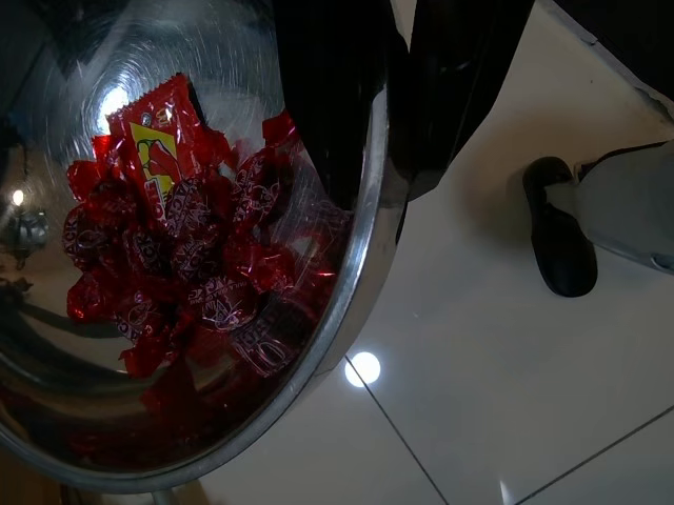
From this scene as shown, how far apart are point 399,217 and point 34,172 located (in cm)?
16.4

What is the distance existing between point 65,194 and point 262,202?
0.094 metres

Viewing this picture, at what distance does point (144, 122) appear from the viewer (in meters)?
0.154

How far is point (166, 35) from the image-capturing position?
0.146 m

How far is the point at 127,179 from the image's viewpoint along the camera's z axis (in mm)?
158

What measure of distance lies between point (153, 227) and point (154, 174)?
2.0 centimetres

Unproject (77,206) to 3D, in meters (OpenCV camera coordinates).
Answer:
(-0.100, -0.016, 0.162)

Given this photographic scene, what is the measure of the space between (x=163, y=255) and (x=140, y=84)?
0.065 meters

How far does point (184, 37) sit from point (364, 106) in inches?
4.09

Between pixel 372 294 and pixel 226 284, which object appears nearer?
pixel 372 294

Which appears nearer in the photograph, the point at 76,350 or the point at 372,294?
the point at 372,294

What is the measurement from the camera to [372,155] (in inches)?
2.76

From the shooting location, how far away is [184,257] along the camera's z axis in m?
0.143

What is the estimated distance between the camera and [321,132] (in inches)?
2.74

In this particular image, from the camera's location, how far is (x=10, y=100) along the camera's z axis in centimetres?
16.4

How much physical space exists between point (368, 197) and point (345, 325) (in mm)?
25

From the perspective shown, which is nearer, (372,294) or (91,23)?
(372,294)

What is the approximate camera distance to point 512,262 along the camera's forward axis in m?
0.601

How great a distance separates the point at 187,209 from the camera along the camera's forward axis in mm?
144

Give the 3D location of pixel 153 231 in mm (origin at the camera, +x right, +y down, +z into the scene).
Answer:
(-66, -5, 152)

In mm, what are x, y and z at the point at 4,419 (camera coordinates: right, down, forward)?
(-101, 52, 128)
